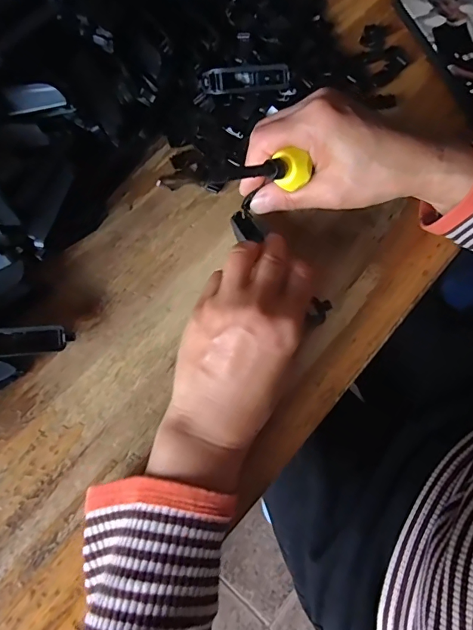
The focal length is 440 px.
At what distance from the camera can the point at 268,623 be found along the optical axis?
897 mm

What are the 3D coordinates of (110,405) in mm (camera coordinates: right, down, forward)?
(-82, 58, 300)

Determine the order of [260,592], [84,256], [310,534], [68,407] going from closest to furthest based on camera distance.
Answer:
[68,407], [84,256], [310,534], [260,592]

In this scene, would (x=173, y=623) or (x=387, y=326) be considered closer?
(x=173, y=623)

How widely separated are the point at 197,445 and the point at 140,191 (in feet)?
0.691

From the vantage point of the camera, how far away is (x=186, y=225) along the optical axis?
342 millimetres

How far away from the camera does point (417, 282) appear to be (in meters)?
0.318

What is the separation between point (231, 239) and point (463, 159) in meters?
0.163

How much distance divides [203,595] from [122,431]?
0.358 feet

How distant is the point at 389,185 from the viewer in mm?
258

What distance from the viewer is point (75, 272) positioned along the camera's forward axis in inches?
13.09

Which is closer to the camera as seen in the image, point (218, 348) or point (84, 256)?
point (218, 348)

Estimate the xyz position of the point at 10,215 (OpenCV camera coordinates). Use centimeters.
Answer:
(-14.8, -6.6, 29.8)

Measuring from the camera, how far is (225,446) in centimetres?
24.2

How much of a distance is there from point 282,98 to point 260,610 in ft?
3.084

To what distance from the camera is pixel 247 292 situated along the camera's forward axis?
249 mm

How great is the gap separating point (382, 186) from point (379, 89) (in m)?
0.171

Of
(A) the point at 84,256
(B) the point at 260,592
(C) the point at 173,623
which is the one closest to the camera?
(C) the point at 173,623

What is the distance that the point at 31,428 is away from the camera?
29.7 cm

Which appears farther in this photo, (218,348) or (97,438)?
(97,438)

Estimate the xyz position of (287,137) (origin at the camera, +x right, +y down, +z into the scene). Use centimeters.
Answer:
(3.0, -10.6, 25.8)

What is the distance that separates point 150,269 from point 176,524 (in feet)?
0.582

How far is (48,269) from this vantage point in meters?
0.331
